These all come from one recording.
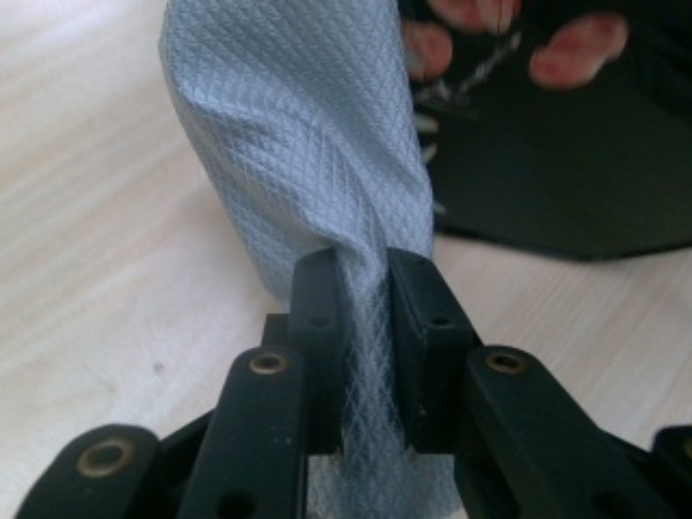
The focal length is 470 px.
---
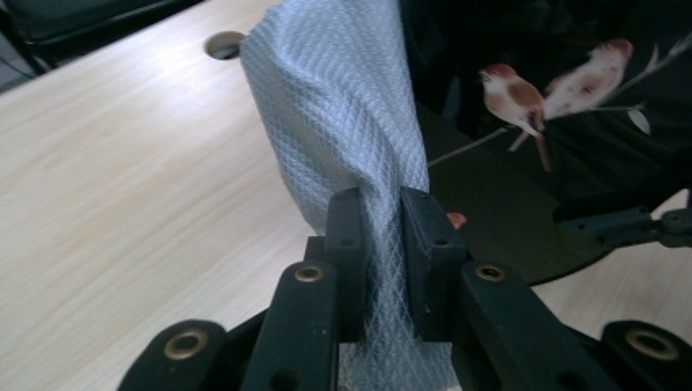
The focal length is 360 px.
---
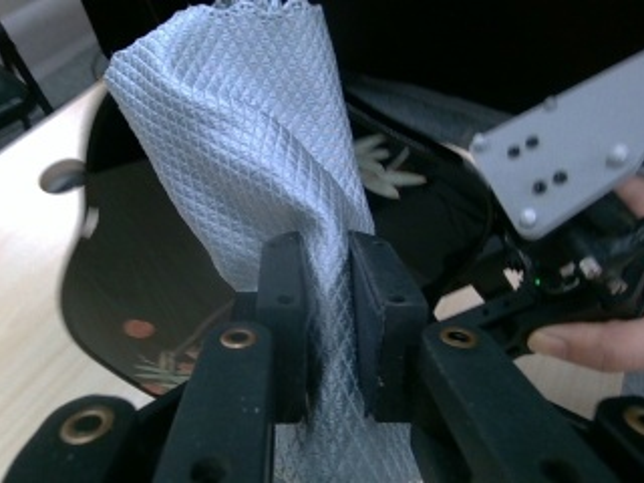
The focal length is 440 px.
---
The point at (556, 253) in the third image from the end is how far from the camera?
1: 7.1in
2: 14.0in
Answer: 1
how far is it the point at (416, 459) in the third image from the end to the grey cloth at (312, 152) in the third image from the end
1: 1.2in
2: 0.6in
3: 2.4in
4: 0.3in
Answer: 3
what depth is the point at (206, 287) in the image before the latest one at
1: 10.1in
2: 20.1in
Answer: 1
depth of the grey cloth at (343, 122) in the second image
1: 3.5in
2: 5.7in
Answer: 1
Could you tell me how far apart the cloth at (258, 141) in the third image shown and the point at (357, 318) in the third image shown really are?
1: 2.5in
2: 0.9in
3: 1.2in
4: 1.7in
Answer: 4
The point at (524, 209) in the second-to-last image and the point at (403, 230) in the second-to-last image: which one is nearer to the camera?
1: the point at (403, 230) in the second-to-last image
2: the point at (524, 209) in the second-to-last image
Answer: 1
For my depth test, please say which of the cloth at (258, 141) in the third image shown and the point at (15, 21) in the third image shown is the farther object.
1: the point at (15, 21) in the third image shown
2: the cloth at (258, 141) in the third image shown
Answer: 1
